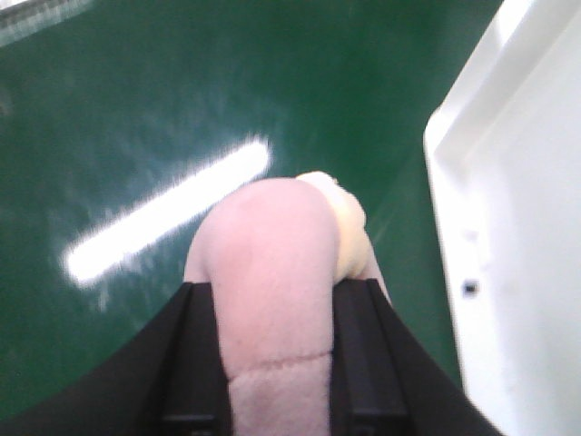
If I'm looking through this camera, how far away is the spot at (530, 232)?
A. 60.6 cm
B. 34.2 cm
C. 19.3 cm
C
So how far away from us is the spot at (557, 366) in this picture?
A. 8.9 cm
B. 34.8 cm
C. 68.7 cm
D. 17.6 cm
D
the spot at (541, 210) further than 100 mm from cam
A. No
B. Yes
B
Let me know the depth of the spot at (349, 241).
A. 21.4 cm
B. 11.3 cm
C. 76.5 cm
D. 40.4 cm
B
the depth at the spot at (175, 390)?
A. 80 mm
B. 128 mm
A
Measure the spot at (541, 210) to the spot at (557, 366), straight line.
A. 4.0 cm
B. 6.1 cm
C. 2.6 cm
B
